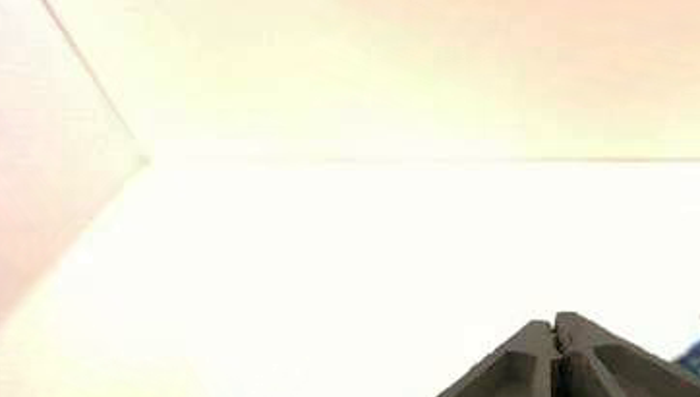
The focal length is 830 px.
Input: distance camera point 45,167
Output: Its depth is about 95.8 cm.
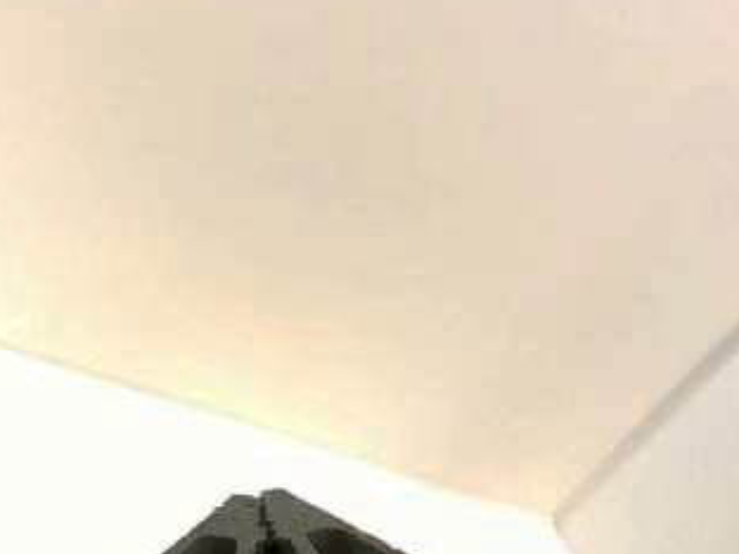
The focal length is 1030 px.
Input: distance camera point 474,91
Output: Its depth is about 75.0 cm.
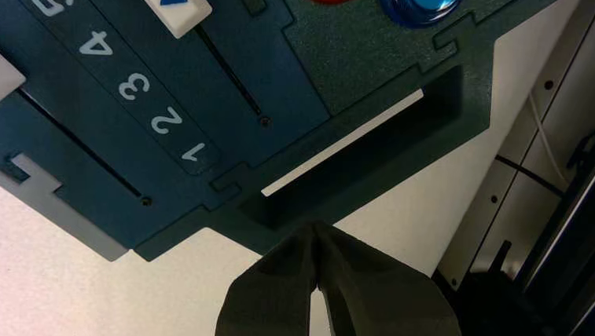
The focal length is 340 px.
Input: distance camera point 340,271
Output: Its depth is about 9.5 cm.
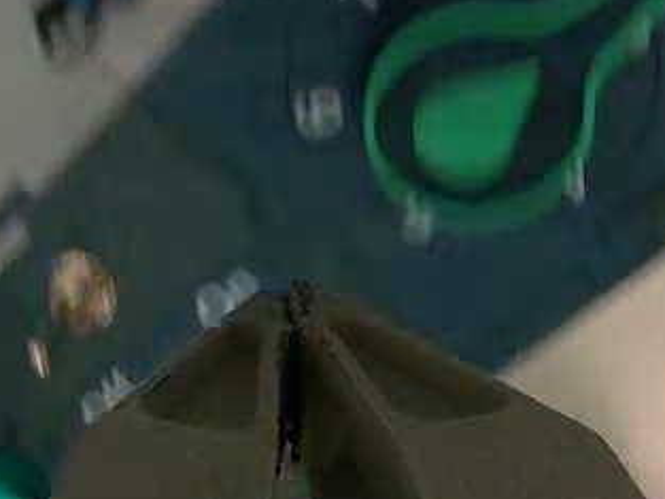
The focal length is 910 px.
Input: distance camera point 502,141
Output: Its depth is about 16.9 cm.
